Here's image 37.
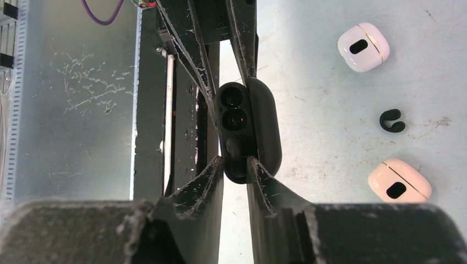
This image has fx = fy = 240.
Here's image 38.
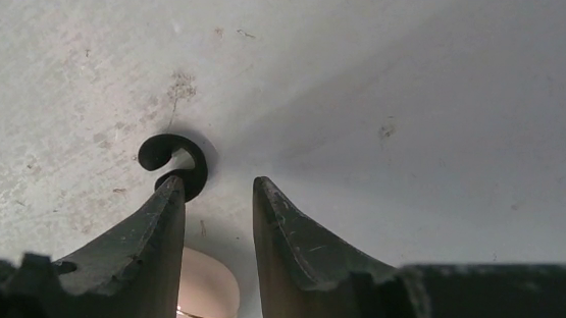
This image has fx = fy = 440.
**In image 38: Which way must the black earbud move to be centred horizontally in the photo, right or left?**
right

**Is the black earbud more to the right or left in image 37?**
right

